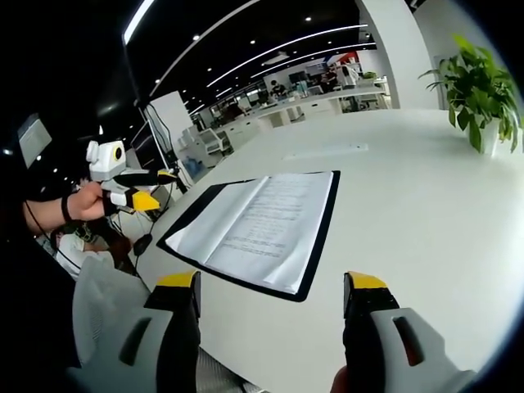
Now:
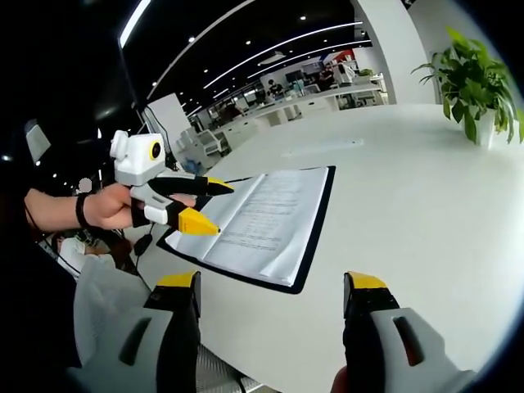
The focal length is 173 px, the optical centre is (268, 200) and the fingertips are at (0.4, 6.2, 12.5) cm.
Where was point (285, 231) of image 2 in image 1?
[289, 237]
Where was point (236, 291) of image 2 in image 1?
[238, 296]
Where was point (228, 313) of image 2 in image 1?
[230, 319]
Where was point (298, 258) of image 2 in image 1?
[302, 265]
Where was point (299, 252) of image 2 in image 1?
[303, 260]
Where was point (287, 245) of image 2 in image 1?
[292, 252]
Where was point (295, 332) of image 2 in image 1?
[298, 339]
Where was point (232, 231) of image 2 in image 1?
[235, 235]
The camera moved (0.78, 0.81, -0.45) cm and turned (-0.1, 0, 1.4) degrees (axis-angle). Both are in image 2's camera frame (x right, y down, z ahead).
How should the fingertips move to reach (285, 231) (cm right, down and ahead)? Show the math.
In image 1: (289, 237)
Lens distortion: small
Without the rotation = (289, 237) rotated by (0.1, 0, -1.4) degrees = (290, 236)
Disparity in x = 290 - 285 = 5 px, too small to triangulate
Depth by eye: about 28.2 cm
Right of the camera = (x - centre x) * depth / focal length = (285 - 268) * 28.2 / 173 = 2.8 cm
Down from the camera = (y - centre y) * depth / focal length = (231 - 200) * 28.2 / 173 = 5.1 cm
From the fingertips = (right, down, depth) - fingertips = (2.8, 5.1, 28.2) - (0.4, 6.2, 12.5) = (2.4, -1.1, 15.7) cm
Would the fingertips close on that exact spot? no
